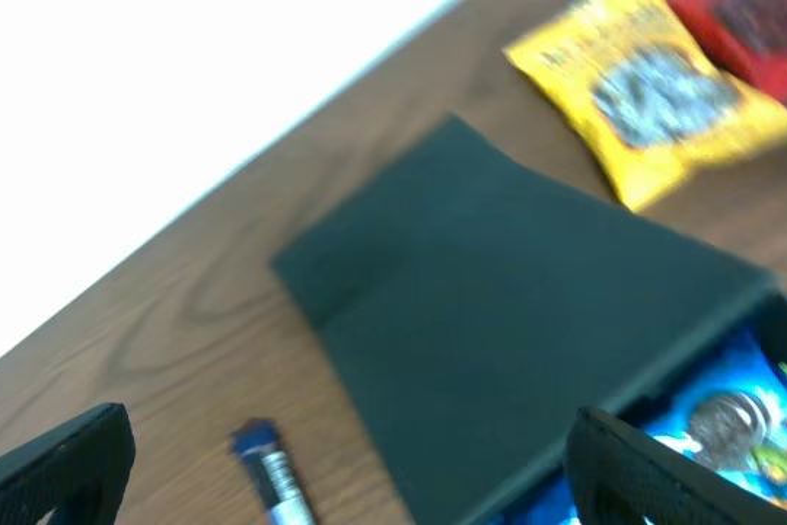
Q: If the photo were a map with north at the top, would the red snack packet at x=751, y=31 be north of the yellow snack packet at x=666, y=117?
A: Yes.
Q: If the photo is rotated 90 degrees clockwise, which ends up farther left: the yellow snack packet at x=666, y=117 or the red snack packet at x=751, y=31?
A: The yellow snack packet.
